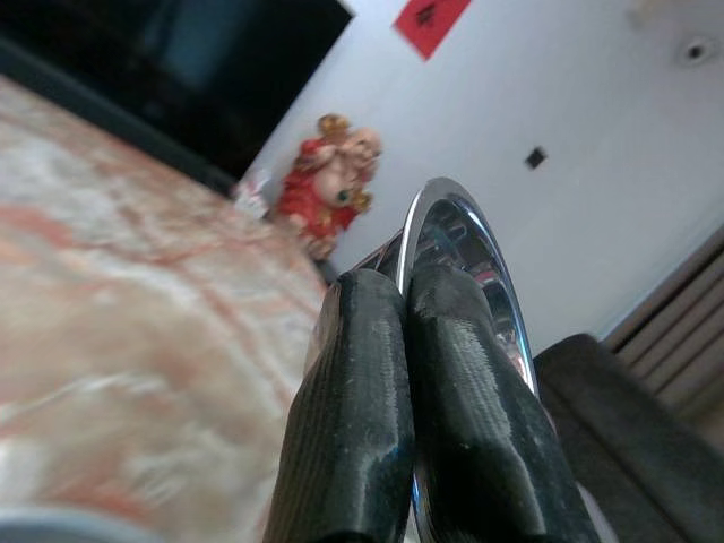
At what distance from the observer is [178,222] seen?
59.1cm

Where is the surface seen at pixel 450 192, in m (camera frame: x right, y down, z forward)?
(0.032, -0.030, 0.175)

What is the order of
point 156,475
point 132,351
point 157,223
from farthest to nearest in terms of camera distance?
point 157,223, point 132,351, point 156,475

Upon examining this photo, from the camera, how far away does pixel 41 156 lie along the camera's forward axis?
1.639ft

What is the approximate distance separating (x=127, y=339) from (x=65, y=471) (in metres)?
0.126

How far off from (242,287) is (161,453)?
293 mm

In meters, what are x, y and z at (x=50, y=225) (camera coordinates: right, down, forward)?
(-0.283, -0.041, 0.402)

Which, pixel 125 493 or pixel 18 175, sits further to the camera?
pixel 18 175

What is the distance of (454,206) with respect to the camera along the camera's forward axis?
183 mm

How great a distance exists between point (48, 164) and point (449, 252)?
1.637 feet

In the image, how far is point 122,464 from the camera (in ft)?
0.841

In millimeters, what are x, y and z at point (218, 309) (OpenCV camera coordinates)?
(-155, 39, 474)

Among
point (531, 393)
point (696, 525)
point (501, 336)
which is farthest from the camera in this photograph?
point (696, 525)

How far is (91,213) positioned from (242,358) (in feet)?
0.728

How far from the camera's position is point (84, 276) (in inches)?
14.72

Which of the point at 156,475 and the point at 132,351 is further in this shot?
the point at 132,351

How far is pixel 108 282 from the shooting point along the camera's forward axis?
38.8 cm

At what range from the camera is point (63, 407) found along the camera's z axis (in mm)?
261

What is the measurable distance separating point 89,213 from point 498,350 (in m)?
0.505

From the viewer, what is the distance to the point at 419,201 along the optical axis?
13.1 centimetres

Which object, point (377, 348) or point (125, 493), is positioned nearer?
point (377, 348)

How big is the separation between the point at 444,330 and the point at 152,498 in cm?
25.3

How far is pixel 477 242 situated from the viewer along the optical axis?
0.204 meters
